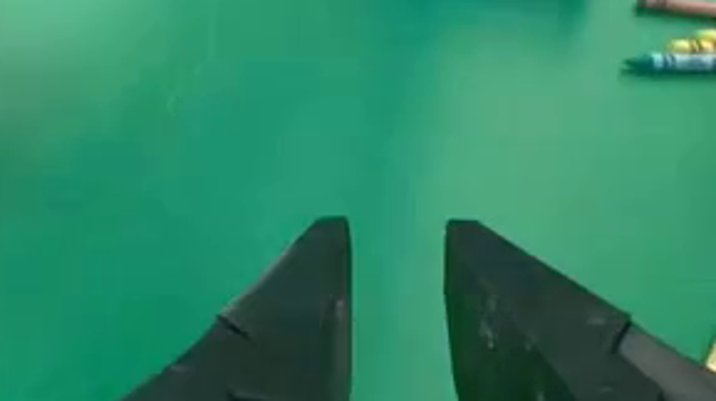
- Depth of point <615, 251> from the viewer?
A: 33 centimetres B: 16 centimetres C: 7 centimetres D: 71 centimetres
- A
- From this vantage point, how far off is point <11, 154>?
A: 33 centimetres B: 55 centimetres
- A
- Along the viewing direction, how far away is point <239, 228>?
A: 16 centimetres B: 32 centimetres
- B
- Would you say point <80, 92> lies more than 30 centimetres from where the camera is?
A: Yes B: No
- A
- If I'm looking through this camera, how far away is point <427, 387>?
A: 19 centimetres B: 29 centimetres C: 12 centimetres
- B
- From the camera, how far is point <172, 142>?
A: 70 centimetres B: 34 centimetres
- B
- Point <11, 154> to point <172, 142>, how far?
A: 10 centimetres B: 7 centimetres
- B
